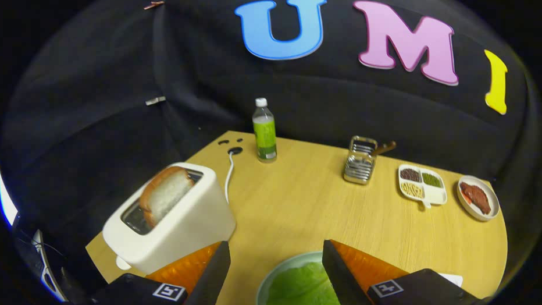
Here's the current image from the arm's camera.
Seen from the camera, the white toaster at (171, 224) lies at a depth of 193 millimeters.
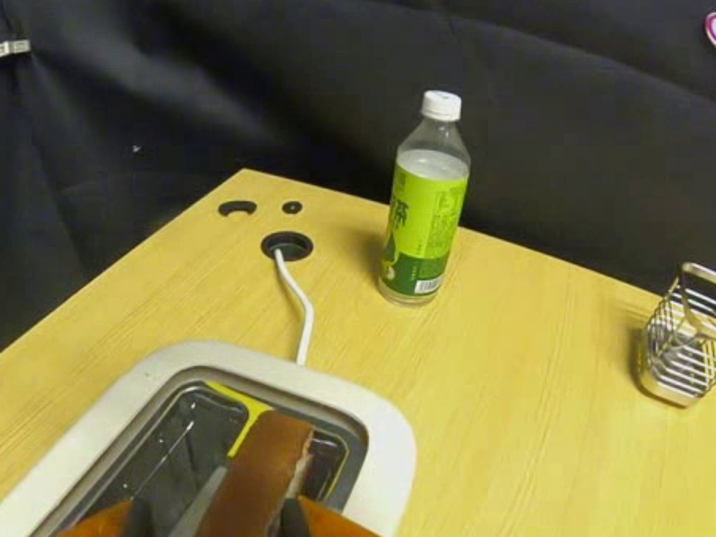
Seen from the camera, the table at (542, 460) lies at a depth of 359 millimeters.
